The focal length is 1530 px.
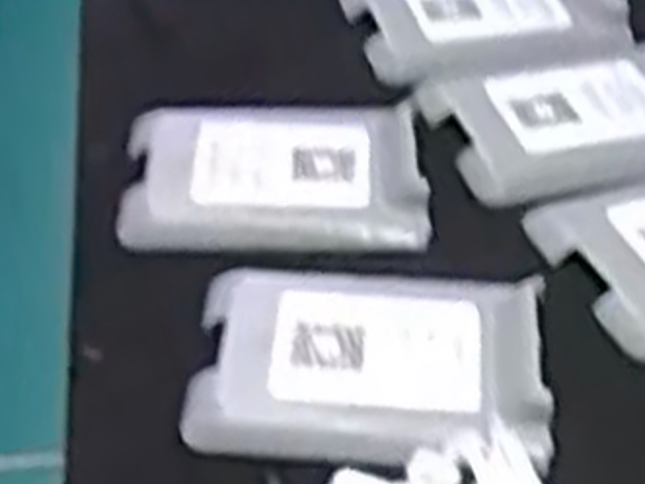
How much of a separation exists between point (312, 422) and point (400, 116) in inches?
5.81

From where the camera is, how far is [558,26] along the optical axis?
1.997 ft

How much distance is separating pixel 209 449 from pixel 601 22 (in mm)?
265

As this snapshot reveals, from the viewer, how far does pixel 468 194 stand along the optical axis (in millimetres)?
522

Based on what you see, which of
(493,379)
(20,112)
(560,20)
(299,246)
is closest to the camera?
(493,379)

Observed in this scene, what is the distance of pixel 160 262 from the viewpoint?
502 millimetres

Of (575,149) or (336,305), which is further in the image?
(575,149)

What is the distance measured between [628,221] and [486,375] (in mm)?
98

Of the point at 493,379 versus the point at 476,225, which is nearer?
the point at 493,379

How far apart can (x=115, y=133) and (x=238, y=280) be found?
108 millimetres

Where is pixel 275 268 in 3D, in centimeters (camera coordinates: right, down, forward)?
(-1.5, 0.8, 49.0)

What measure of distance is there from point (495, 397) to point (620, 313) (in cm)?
6.3

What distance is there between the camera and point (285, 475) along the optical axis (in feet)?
1.387

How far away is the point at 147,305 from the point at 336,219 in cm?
7.0

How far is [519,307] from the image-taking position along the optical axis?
46.4 centimetres

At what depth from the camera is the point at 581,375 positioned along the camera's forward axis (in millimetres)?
450

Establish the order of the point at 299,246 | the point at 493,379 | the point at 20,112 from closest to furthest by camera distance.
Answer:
1. the point at 493,379
2. the point at 299,246
3. the point at 20,112

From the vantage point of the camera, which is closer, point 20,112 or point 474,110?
point 474,110

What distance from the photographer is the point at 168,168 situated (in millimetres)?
534

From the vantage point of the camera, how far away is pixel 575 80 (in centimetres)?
58.4

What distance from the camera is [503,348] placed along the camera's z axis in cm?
44.9

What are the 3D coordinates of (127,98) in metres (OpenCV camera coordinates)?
(-0.074, -0.055, 0.581)

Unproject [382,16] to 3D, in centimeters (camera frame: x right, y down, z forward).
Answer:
(2.5, -9.3, 63.3)
